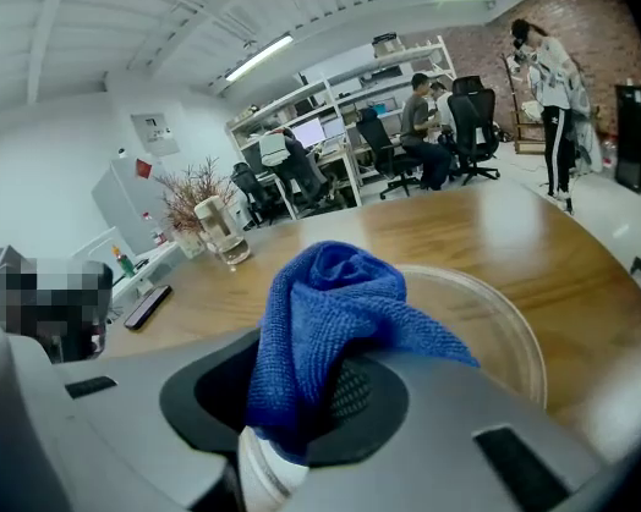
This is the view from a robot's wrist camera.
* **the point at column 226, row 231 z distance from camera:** 35.4 centimetres.
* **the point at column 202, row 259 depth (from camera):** 50.2 centimetres.
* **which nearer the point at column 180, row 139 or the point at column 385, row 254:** The point at column 385, row 254.
